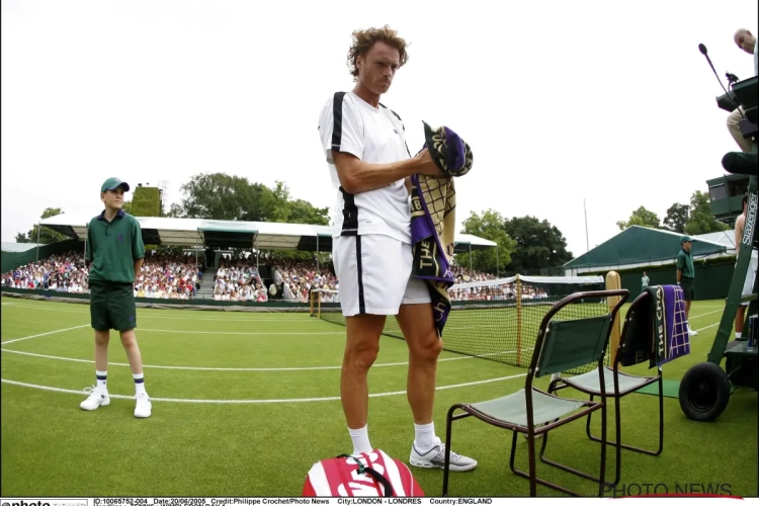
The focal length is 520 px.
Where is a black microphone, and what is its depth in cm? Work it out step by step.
Position in the image: (718, 77)
Edge pixels: (699, 44), (743, 116)
Span in the image = sqrt((743 - 699)**2 + (116 - 44)**2) = 84 px
True span ~ 44.1 cm
Depth = focal length * true span / span in the image = 520 * 44.1 / 84 = 273.0 cm
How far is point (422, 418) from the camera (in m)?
3.39
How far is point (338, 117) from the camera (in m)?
2.89
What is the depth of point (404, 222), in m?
3.00
